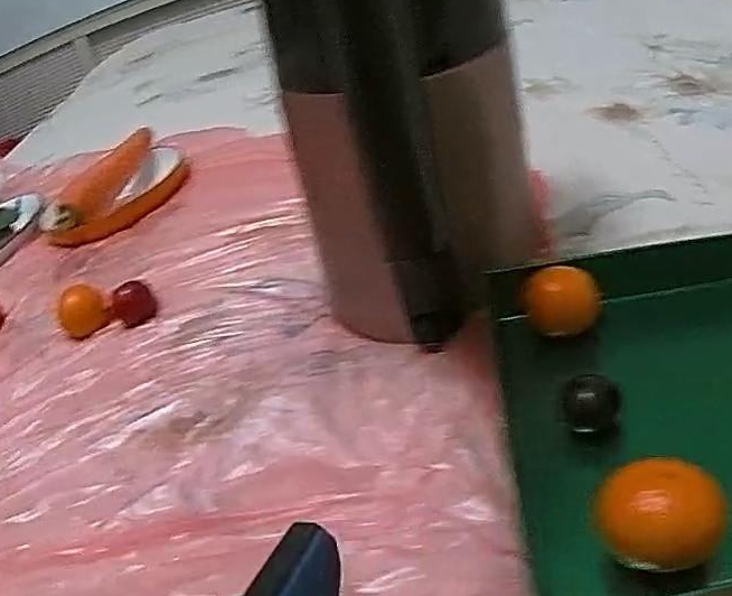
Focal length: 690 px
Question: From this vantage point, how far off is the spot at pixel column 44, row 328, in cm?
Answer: 52.1 cm or so.

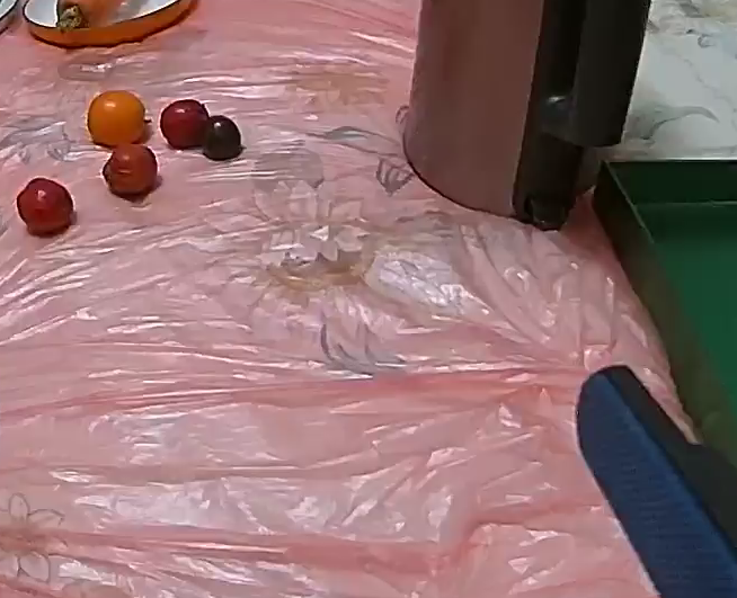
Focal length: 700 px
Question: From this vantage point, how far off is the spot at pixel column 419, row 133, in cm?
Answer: 43.4 cm or so.

